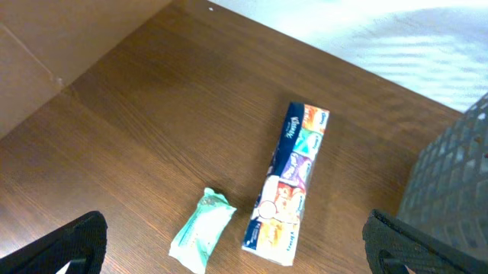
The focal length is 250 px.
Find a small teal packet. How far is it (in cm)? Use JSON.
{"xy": [203, 227], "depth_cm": 37.1}
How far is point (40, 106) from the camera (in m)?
0.521
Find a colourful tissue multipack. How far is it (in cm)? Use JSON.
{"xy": [288, 186], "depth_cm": 37.9}
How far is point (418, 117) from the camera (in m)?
0.509
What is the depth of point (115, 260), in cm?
38.9
